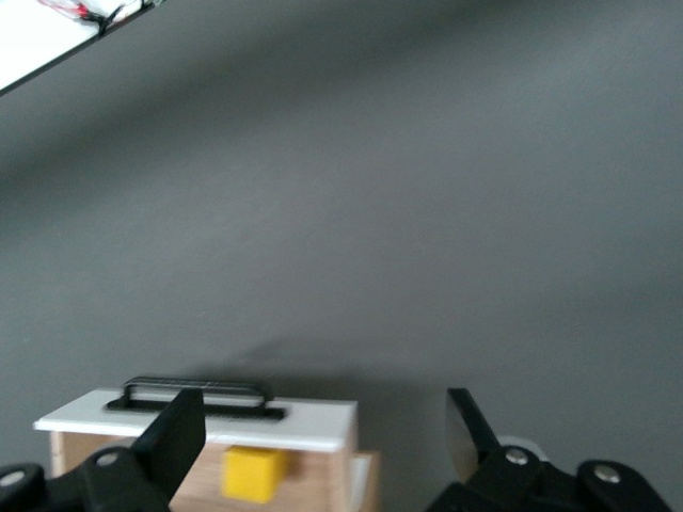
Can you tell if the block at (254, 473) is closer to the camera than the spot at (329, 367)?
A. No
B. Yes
B
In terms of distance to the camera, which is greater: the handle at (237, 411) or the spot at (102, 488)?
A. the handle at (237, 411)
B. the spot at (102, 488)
A
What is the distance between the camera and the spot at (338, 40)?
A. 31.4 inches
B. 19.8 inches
B
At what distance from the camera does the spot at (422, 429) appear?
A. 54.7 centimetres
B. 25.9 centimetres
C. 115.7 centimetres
A
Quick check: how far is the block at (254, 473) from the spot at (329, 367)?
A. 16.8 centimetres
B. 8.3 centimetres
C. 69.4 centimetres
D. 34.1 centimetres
A
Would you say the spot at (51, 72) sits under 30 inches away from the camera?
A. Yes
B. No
A
